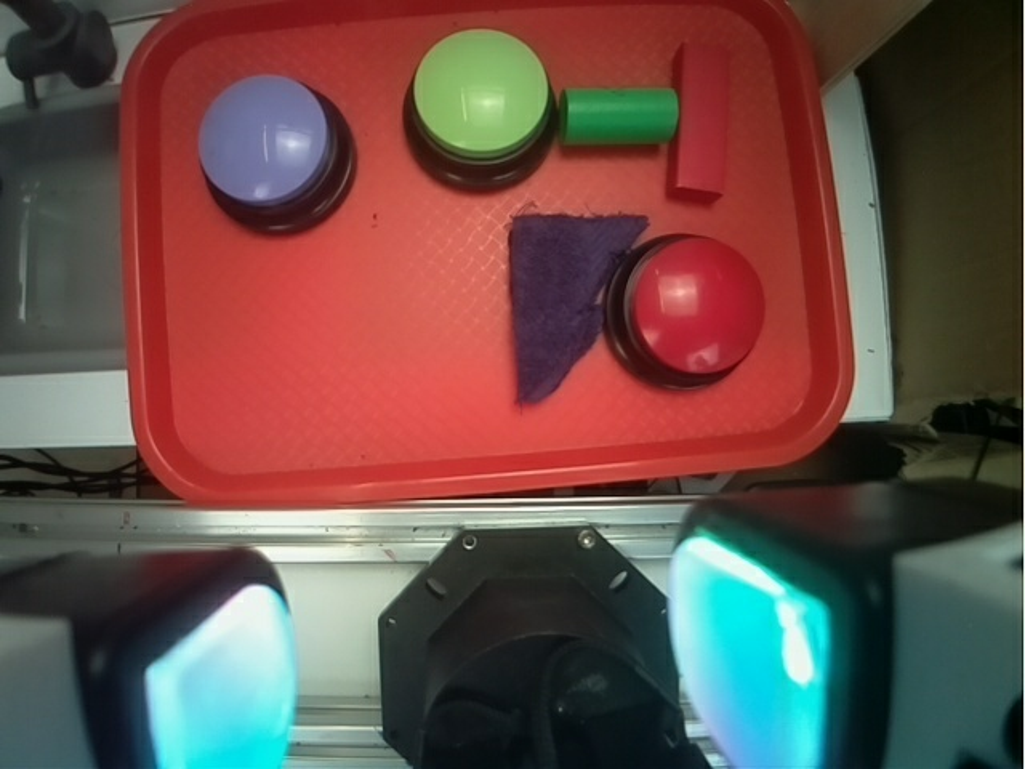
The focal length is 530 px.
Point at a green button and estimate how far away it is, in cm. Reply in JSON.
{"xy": [479, 96], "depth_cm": 27.6}
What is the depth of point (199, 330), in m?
0.304
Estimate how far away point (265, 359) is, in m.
0.304
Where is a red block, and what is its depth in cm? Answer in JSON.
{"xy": [700, 96], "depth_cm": 29.6}
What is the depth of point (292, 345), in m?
0.304
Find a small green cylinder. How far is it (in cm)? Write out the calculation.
Location: (619, 116)
Edge pixels: (619, 88), (619, 146)
Span in the image = 146 - 88 = 58 px
Physical span ≈ 3.1 cm
Distance = focal length × physical span / span in the image = 530 × 3.1 / 58 = 28.3 cm
